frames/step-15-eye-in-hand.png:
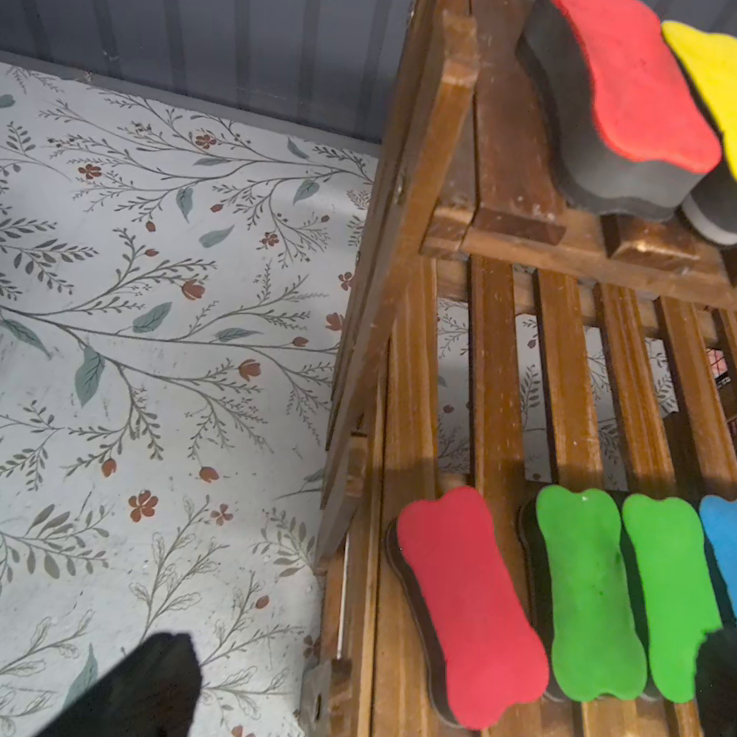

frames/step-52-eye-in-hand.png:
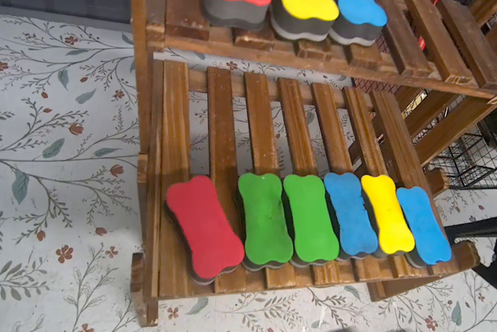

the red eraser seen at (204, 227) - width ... 3.3 cm.
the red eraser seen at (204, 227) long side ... 6.7 cm.
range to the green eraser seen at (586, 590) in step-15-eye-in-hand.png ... 19.7 cm.
